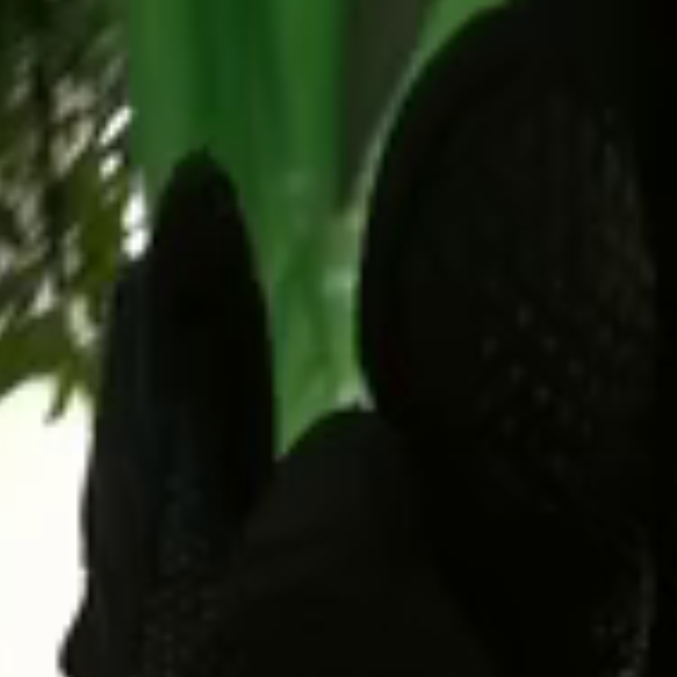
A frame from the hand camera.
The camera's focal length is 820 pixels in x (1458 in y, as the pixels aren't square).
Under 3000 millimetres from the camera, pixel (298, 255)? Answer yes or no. yes
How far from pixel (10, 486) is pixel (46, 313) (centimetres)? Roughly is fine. roughly 45 centimetres
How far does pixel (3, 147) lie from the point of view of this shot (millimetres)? roughly 2817 millimetres
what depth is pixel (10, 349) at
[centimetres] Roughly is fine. roughly 287 centimetres
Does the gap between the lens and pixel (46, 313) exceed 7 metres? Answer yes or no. no
